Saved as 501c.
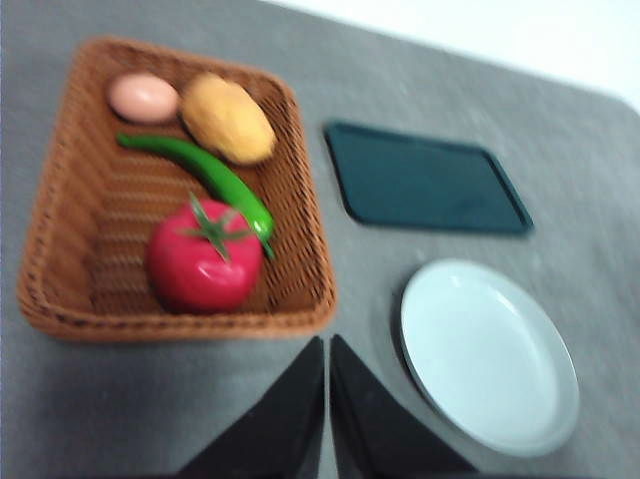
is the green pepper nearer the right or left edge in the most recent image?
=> left
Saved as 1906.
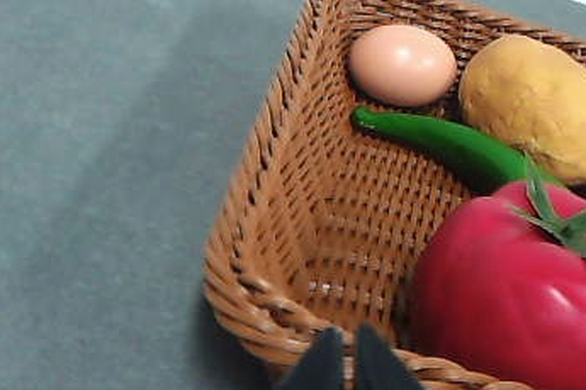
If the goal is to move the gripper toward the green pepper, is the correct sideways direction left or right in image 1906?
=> right
